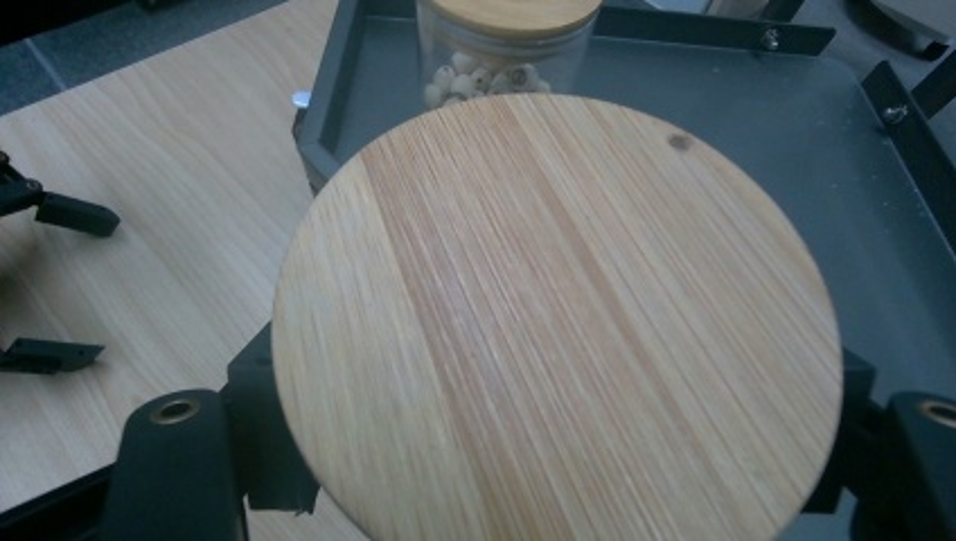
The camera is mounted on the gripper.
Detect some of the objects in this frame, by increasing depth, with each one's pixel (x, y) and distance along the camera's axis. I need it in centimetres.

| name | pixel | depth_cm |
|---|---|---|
| glass jar | [467, 48] | 15.1 |
| dark gray metal tray | [797, 120] | 25.7 |

